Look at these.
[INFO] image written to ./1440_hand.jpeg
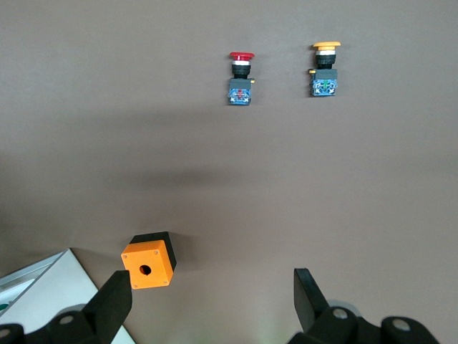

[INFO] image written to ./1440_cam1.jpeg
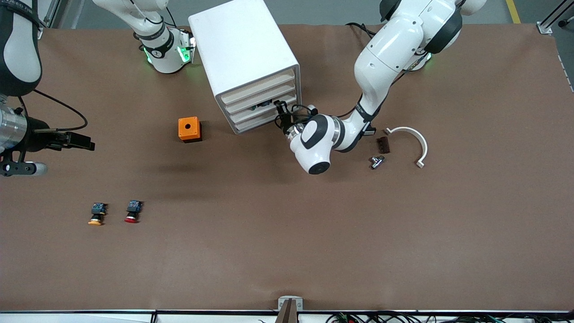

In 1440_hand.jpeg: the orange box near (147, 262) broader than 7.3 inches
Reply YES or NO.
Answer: NO
